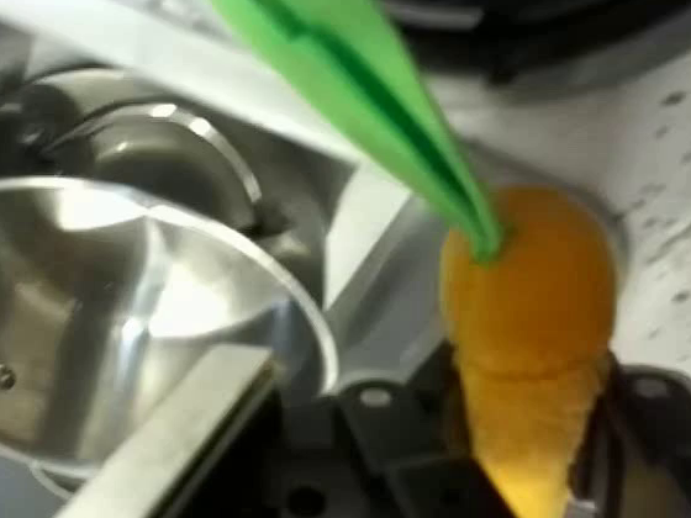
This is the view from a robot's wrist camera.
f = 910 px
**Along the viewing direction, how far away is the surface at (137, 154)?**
Around 218 millimetres

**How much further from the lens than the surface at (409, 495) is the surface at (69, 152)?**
Around 117 millimetres

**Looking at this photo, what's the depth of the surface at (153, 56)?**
Around 173 millimetres

